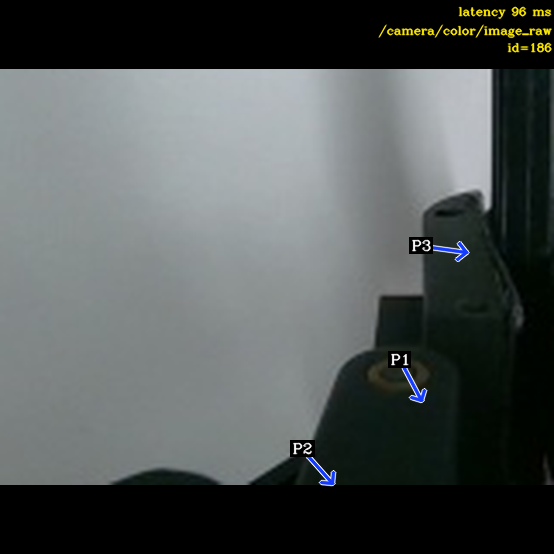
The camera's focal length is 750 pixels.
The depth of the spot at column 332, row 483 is 0.060 metres.
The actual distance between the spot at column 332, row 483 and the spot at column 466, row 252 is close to 0.039 metres.
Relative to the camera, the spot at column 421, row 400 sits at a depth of 0.068 metres.
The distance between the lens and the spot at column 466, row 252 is 0.088 metres.
